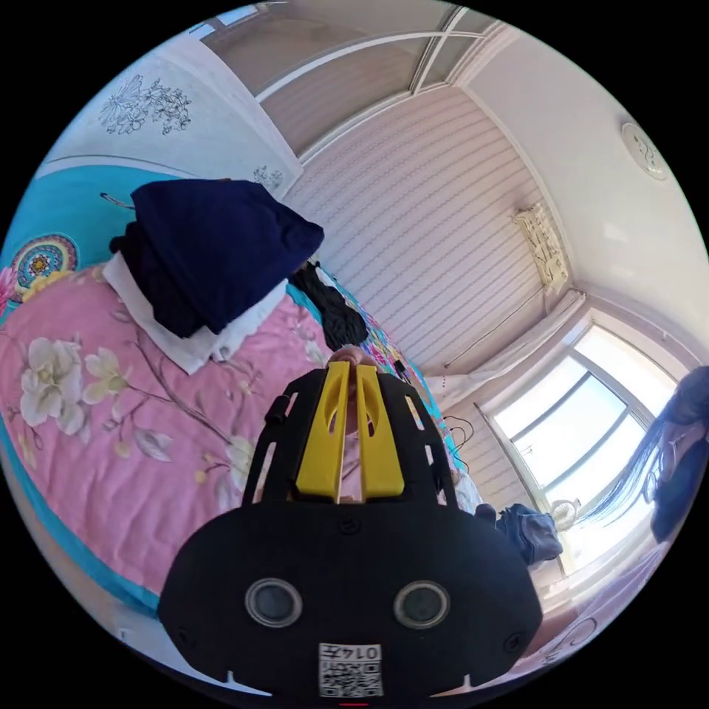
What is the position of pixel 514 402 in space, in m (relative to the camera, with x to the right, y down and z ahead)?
(1.640, 0.412, 1.770)

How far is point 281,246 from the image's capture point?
291mm

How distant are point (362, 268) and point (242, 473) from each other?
68.65 inches

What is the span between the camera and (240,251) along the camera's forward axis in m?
0.23

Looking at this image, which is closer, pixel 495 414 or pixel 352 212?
pixel 352 212

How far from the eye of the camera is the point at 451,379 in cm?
201.4

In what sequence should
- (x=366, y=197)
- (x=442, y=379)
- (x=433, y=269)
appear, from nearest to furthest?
1. (x=366, y=197)
2. (x=433, y=269)
3. (x=442, y=379)

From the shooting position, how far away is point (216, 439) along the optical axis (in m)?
0.22

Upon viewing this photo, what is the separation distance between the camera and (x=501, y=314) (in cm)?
183.6

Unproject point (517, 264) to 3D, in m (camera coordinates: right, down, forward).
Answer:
(1.640, -1.000, 1.601)

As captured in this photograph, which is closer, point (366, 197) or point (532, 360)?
point (366, 197)

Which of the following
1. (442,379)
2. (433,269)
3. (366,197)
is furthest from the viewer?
(442,379)

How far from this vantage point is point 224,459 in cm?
21.2

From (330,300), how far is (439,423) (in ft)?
3.27

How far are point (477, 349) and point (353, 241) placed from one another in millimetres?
1653

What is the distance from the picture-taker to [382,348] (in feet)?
4.56

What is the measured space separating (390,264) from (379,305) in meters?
0.38

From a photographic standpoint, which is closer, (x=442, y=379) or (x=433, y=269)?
(x=433, y=269)

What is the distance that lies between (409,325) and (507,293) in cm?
111.4

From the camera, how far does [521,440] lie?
1531 millimetres

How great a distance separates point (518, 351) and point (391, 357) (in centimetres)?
145.2

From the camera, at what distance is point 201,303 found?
0.21 m

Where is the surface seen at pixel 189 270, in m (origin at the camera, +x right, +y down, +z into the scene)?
(-0.204, -0.113, 0.190)
